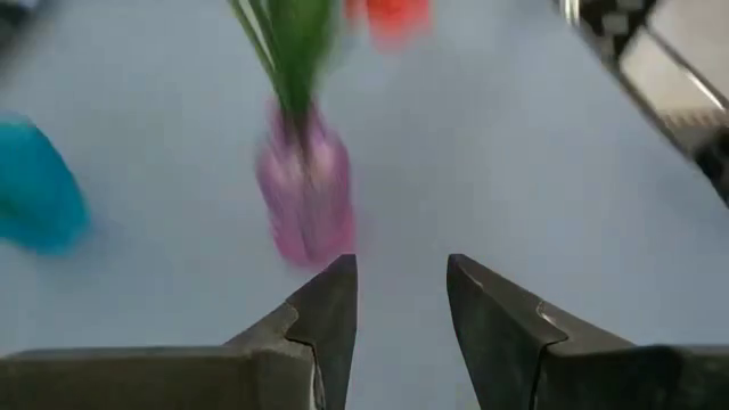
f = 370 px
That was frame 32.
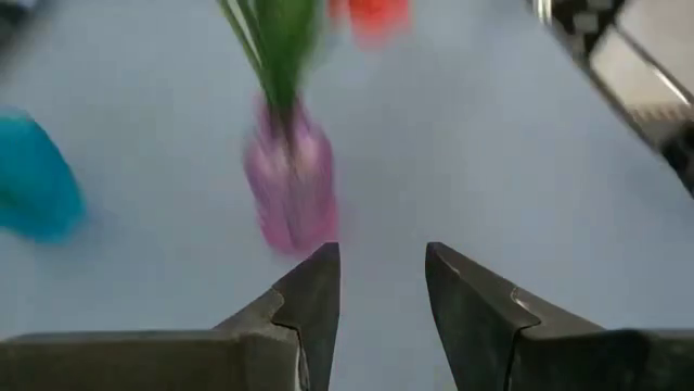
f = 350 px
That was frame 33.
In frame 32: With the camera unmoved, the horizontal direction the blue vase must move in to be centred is right.
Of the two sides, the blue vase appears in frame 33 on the left.
